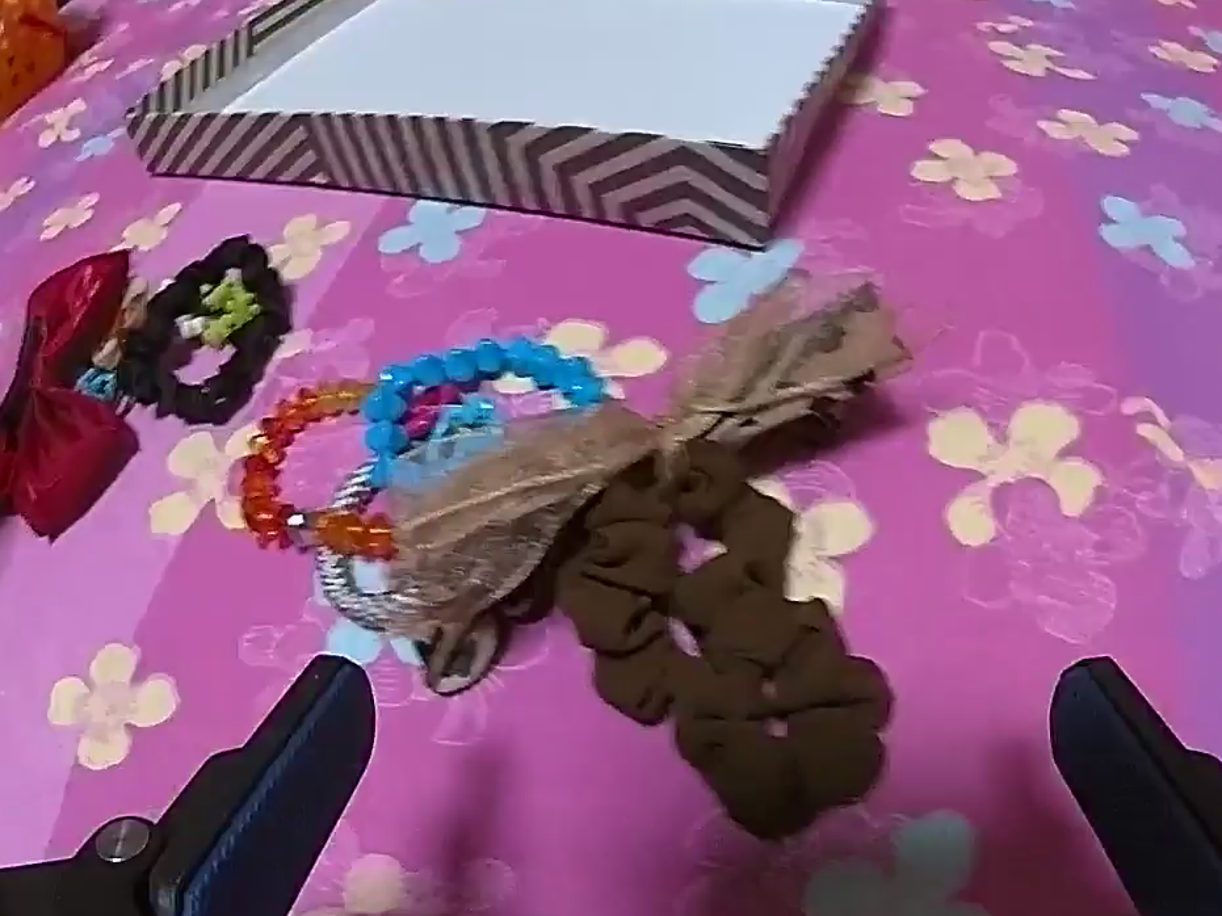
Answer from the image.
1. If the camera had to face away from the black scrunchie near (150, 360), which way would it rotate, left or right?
right
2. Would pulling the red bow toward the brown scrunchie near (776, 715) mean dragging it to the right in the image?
yes
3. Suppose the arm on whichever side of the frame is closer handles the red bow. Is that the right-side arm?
no
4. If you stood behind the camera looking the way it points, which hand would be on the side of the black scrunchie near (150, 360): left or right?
left
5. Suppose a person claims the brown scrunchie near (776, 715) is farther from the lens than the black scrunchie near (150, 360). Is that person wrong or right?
wrong
